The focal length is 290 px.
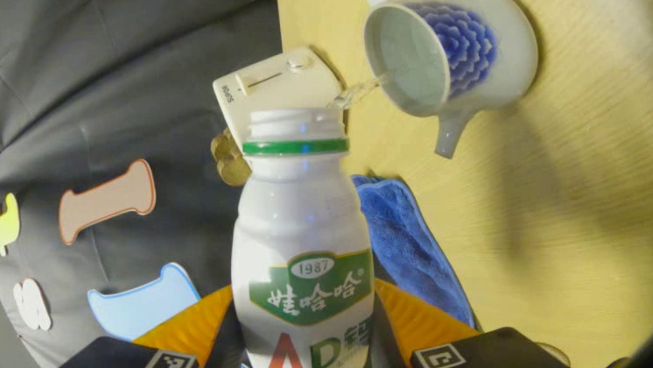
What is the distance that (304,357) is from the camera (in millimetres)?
93

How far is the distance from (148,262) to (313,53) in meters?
0.566

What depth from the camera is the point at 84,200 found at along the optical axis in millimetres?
509

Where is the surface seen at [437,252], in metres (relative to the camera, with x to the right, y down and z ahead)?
(0.156, 0.111, 0.366)

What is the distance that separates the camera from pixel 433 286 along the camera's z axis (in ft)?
1.258

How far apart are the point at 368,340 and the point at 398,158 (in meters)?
0.298

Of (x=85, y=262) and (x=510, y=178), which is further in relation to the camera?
(x=85, y=262)

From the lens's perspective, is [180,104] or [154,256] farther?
[180,104]

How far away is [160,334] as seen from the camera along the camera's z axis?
74mm

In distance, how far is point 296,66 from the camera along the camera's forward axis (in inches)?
15.47

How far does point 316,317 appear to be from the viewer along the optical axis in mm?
91

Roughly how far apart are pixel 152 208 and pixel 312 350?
22.76 inches

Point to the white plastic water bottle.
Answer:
(303, 264)

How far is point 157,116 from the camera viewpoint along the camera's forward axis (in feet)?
2.021

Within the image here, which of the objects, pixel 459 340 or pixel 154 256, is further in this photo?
pixel 154 256

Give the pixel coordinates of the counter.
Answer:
(567,210)

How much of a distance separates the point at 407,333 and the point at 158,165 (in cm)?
65.1

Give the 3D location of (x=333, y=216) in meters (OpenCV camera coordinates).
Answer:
(0.003, 0.012, 0.093)

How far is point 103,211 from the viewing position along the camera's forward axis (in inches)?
20.06

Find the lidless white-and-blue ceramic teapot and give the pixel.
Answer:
[450, 53]
